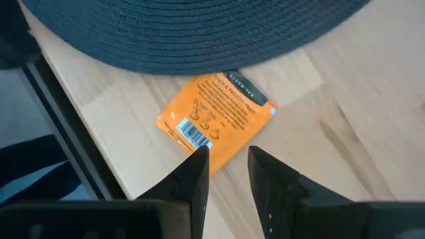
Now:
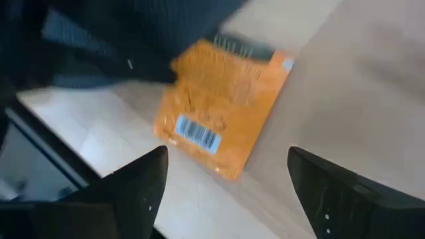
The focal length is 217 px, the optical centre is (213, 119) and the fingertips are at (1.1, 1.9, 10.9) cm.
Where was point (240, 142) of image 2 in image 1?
[224, 152]
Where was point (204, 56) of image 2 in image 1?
[218, 83]
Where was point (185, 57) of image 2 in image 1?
[204, 78]
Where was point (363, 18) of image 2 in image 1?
[330, 100]
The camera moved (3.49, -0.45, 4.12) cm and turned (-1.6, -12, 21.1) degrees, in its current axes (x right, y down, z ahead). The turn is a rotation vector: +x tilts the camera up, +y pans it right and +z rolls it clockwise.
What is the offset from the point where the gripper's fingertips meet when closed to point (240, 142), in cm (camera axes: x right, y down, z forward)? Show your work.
In image 1: (224, 152)
Lens distortion: small
Without the rotation = (224, 152) rotated by (1.6, 12, -21.1) degrees = (280, 132)
Parallax in x = 280 - 240 = 40 px
Pixels from centre = 280 - 213 = 67 px
Depth = (focal length * move right - pixels from centre * move ahead) / parallax = (217 * 3.49 - 67 * 4.12) / 40 = (757.33 - 276.04) / 40 = 481.29 / 40 = 12.0 cm
Right of the camera = (x - centre x) * depth / focal length = (240 - 213) * 12.0 / 217 = 1.5 cm
Down from the camera = (y - centre y) * depth / focal length = (142 - 119) * 12.0 / 217 = 1.3 cm
Offset = (right, down, depth) - fingertips = (1.5, 1.3, 12.0) - (1.1, 1.9, 10.9) = (0.4, -0.6, 1.1) cm
Is that point where the fingertips would close? maybe
